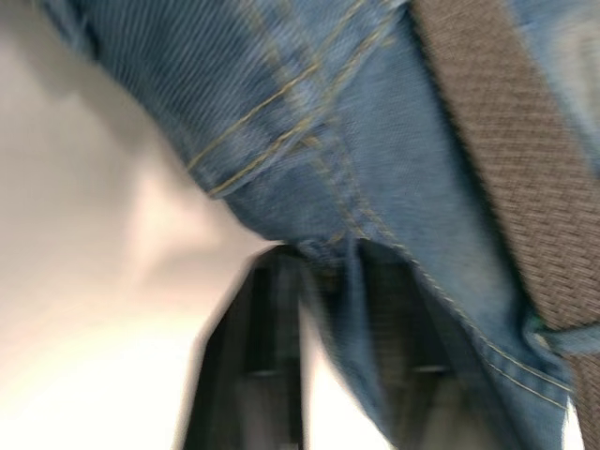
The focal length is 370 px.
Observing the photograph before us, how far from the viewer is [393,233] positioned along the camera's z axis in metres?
0.12

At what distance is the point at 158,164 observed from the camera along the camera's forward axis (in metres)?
0.10

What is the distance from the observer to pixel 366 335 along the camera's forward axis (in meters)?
0.08

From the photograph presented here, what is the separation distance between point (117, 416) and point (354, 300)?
0.247 feet

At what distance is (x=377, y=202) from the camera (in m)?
0.12

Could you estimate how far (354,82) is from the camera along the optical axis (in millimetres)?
111

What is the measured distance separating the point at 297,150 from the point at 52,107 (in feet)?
0.21

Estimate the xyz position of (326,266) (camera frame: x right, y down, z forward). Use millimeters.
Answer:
(7, 11, 91)

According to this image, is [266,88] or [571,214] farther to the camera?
[571,214]

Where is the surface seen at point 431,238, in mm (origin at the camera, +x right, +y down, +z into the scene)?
(48, 6, 133)

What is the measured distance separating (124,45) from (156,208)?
0.04 m

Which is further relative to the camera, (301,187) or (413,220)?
(413,220)

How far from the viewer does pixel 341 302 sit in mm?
89

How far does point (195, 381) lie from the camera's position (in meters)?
0.06

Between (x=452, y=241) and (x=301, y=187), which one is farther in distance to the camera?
(x=452, y=241)

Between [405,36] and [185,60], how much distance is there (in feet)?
0.26

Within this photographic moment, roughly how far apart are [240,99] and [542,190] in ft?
0.35

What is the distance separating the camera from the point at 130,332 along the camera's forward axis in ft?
0.33

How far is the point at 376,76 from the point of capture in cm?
11.7

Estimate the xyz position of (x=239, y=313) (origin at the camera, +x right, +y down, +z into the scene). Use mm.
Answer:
(-12, 18, 71)

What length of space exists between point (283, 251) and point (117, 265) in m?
0.05
